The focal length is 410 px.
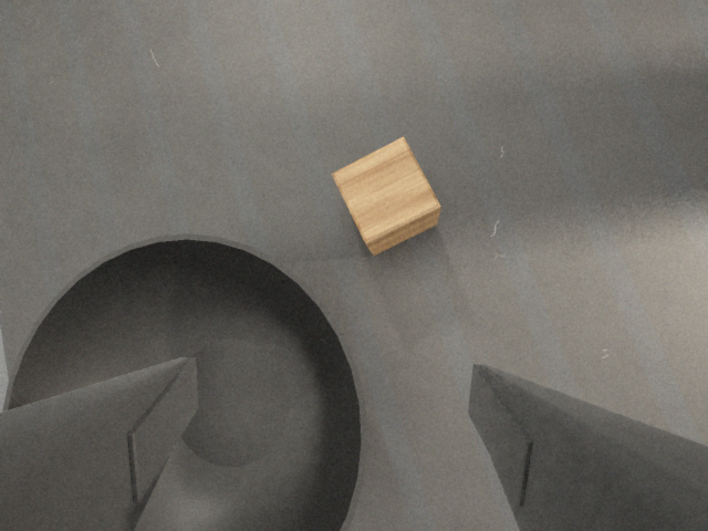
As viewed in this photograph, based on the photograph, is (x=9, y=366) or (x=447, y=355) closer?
(x=447, y=355)

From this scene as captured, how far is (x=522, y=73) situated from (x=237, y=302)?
23.4cm

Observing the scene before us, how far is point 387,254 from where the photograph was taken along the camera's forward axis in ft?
0.863

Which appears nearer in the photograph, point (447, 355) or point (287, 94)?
point (447, 355)

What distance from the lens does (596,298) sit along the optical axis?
0.242 metres

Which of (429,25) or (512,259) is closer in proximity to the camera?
(512,259)

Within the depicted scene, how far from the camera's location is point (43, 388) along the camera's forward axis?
0.228 meters

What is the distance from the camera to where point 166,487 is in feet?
0.821

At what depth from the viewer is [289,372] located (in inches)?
10.14

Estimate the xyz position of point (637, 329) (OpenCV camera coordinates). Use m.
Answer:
(0.163, 0.037, 0.236)

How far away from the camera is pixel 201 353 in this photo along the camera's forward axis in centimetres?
26.9

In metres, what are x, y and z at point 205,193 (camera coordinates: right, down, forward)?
(-0.104, -0.051, 0.288)

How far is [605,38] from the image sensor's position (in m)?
0.261

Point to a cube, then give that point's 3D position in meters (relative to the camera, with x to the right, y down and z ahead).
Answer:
(388, 196), at (0.019, -0.037, 0.222)

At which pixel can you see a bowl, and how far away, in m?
(252, 381), 0.261 m

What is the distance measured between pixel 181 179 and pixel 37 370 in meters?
0.145

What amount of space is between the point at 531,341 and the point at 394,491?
0.121 metres

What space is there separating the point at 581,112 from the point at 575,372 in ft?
0.523

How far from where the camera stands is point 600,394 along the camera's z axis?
0.235m
